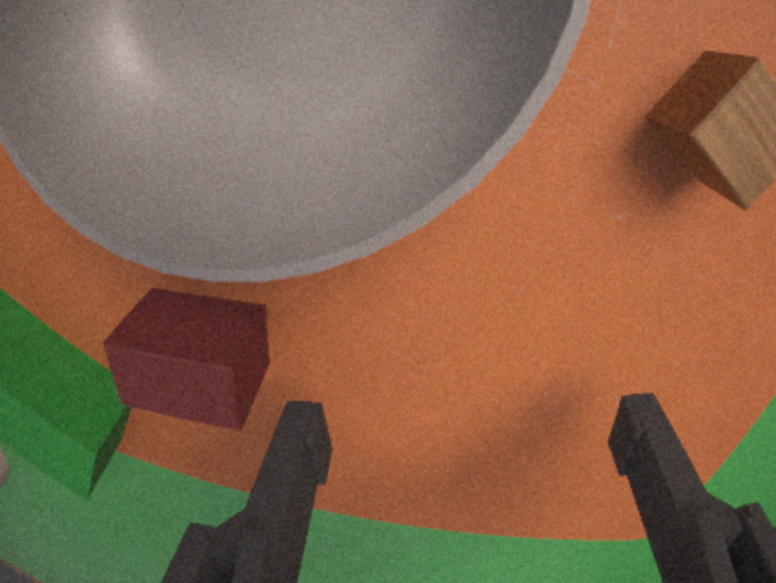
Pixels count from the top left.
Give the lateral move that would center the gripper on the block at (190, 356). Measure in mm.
left by 82
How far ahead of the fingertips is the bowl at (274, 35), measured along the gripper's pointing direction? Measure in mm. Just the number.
26
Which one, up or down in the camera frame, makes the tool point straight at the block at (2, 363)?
up
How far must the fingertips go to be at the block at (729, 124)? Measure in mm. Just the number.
113
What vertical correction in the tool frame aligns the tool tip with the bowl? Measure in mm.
up by 113
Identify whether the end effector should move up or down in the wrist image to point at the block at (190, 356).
up
